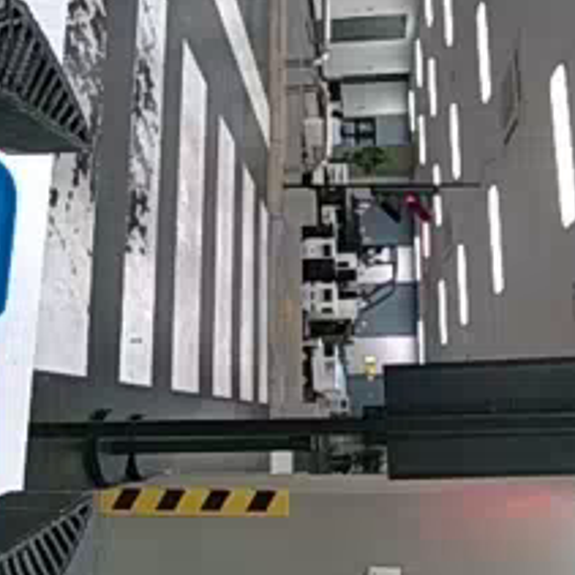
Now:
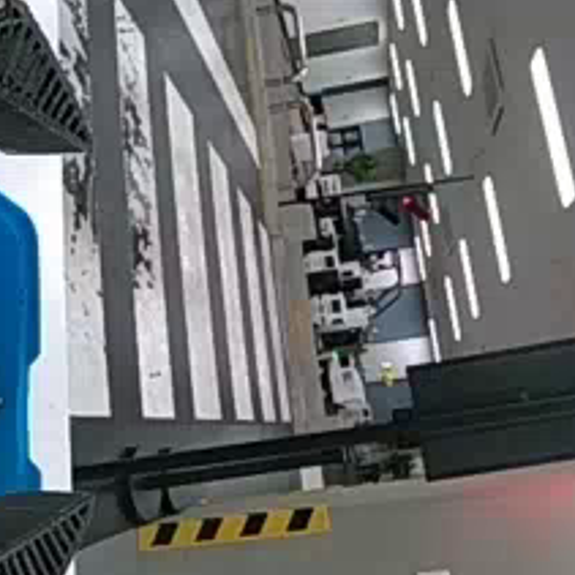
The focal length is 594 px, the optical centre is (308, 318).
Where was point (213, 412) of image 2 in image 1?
[191, 385]
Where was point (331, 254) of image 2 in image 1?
[329, 243]
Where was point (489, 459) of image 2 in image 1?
[451, 465]
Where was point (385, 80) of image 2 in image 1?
[406, 75]
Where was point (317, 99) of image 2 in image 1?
[335, 86]
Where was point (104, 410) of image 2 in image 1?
[80, 369]
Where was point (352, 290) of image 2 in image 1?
[346, 281]
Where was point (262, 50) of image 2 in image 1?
[286, 28]
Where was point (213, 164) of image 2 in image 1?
[222, 138]
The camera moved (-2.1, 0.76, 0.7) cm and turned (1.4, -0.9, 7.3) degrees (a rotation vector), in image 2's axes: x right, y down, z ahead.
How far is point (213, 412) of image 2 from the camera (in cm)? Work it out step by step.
Same point in image 1: (191, 385)
Lens distortion: small
Without the rotation = (191, 385) rotated by (-1.4, 0.9, -7.3) degrees = (211, 413)
Parallax in x = 211 - 213 = -2 px, too small to triangulate
Estimated depth ≈ 378.0 cm
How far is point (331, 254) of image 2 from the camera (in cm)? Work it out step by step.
Same point in image 1: (329, 243)
Lens distortion: small
Without the rotation = (329, 243) rotated by (-1.4, 0.9, -7.3) degrees = (329, 255)
Parallax in x = 329 - 331 = -2 px, too small to triangulate
Estimated depth ≈ 827.1 cm
